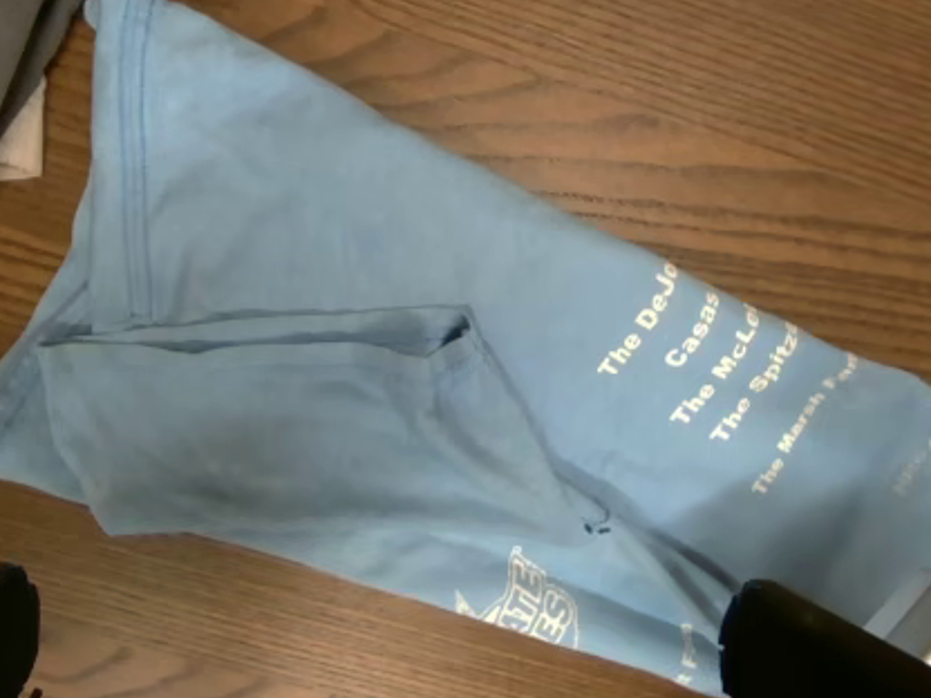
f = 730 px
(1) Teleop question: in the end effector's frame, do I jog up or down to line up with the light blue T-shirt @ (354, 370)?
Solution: Move the gripper down.
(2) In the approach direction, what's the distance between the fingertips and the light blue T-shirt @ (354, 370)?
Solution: That'd be 19.5 centimeters.
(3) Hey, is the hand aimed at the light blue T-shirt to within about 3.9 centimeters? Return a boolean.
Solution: False
